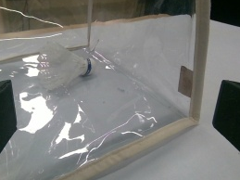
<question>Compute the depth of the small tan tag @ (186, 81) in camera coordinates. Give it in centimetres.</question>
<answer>Depth: 21.6 centimetres.</answer>
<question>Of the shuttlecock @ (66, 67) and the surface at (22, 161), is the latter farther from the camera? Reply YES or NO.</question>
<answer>NO.</answer>
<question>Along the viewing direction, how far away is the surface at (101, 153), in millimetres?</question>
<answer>Somewhere near 186 millimetres.</answer>
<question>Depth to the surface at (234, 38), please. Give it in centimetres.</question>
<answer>Its depth is about 53.2 centimetres.</answer>
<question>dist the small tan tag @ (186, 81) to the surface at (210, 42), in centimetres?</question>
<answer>Close to 33.0 centimetres.</answer>
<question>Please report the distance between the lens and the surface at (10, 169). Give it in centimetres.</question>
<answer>It's 15.8 centimetres away.</answer>
